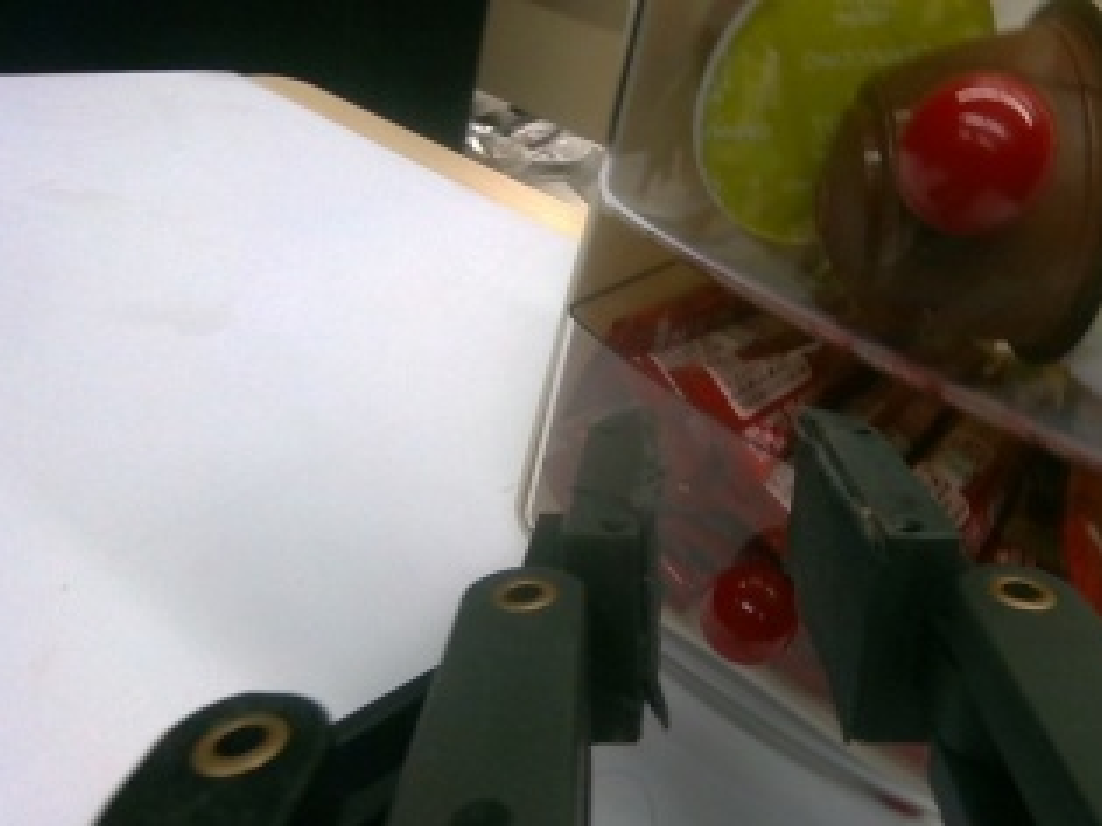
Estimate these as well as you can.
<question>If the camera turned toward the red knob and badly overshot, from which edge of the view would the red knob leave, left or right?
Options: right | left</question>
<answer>left</answer>
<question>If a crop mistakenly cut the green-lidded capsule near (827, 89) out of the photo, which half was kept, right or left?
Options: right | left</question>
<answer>left</answer>
